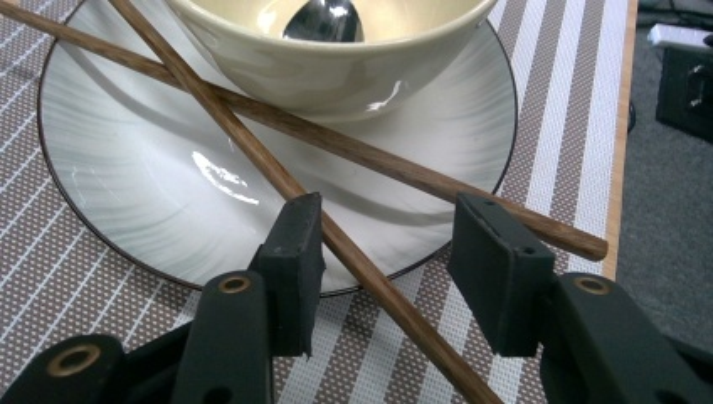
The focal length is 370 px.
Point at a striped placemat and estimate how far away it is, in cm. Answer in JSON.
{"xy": [74, 290], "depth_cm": 13.2}
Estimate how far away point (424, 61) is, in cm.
10.6
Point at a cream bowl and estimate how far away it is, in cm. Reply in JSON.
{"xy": [330, 81], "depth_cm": 10.4}
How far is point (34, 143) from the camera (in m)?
0.154
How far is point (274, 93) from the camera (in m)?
0.116
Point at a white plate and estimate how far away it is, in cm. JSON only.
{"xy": [162, 186], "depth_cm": 14.0}
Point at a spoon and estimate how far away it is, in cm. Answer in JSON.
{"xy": [325, 21], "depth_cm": 14.3}
